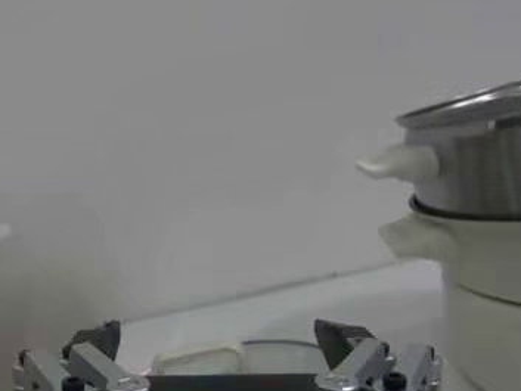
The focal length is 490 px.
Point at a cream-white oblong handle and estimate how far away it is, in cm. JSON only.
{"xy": [406, 163], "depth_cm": 34.2}
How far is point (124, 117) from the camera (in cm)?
75.0
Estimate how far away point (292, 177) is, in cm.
72.9
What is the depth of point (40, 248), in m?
0.804
